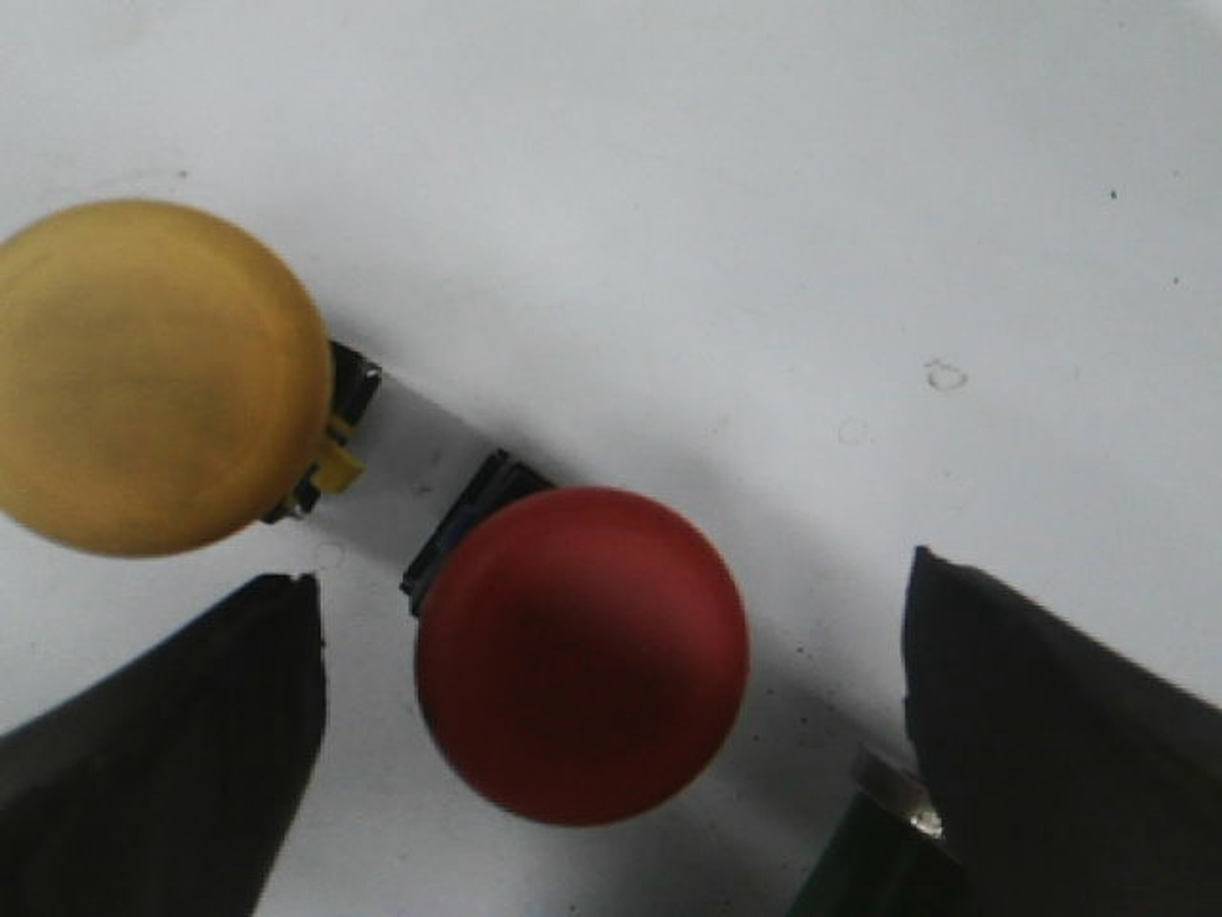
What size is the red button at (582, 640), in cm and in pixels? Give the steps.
True size ≈ 3.8 cm
Edge pixels: (582, 488), (582, 824)
Size in pixels = 824 - 488 = 336 px
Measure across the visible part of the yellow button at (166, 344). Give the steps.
True size ≈ 3.7 cm
Edge pixels: (166, 203), (166, 553)
Size in pixels = 553 - 203 = 350 px
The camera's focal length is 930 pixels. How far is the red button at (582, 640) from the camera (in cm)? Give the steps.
Distance from the camera = focal length × true size / size in pixels = 930 × 3.8 / 336 = 10.5 cm
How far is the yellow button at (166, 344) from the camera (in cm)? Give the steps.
Distance from the camera = focal length × true size / size in pixels = 930 × 3.7 / 350 = 9.8 cm
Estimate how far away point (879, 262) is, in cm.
19.5
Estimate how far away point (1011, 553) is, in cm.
19.9
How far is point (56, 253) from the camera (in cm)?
9.7
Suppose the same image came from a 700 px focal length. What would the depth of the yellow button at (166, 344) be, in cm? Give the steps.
Distance from the camera = focal length × true size / size in pixels = 700 × 3.7 / 350 = 7.4 cm
